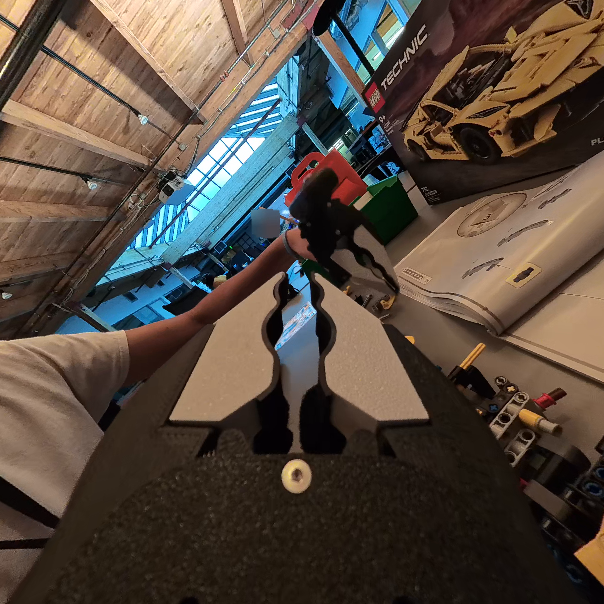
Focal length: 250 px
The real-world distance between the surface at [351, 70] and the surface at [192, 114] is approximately 2.9 m.
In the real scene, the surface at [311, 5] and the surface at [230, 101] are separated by 1.9 m, point to point.
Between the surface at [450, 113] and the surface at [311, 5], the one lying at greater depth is the surface at [311, 5].
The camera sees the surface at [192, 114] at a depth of 4.4 m.
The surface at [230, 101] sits 4.4 m from the camera.
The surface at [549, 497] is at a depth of 0.1 m.
